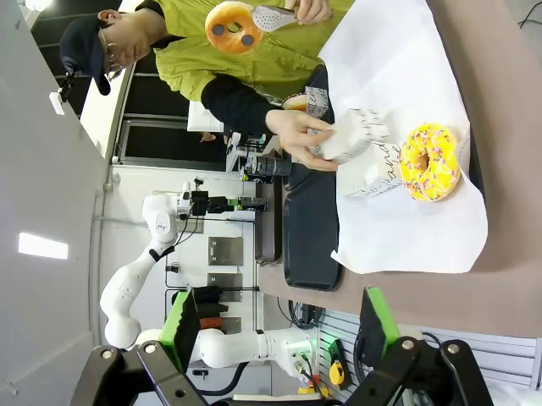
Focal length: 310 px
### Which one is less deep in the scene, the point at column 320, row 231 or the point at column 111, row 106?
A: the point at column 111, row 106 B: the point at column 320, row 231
B

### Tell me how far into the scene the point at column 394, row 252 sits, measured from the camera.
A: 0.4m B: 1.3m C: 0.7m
A

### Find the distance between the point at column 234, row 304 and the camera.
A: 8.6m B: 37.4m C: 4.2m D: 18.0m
C

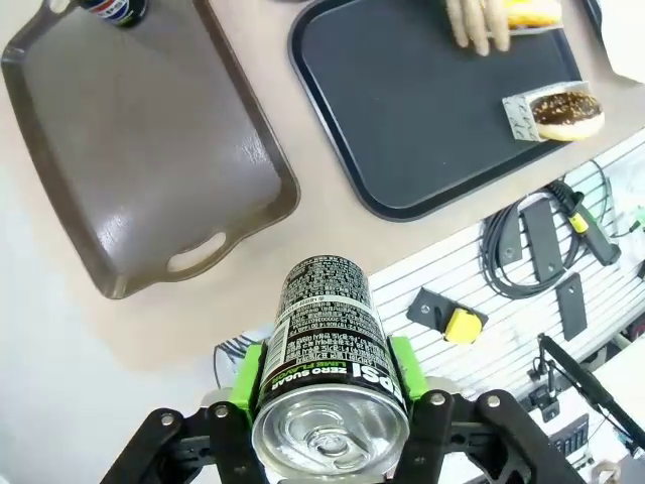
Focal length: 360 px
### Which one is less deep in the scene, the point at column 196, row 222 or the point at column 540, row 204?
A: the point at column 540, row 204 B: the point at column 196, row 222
B

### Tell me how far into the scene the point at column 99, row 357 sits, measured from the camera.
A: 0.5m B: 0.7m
A

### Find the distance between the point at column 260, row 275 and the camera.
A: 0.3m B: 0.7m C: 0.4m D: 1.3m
C

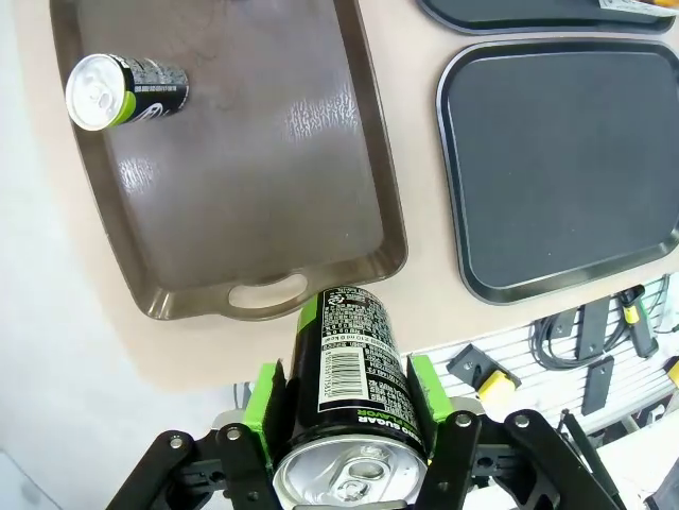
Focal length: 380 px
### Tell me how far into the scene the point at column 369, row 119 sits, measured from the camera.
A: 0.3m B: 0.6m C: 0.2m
A

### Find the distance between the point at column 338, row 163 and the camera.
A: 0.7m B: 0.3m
B

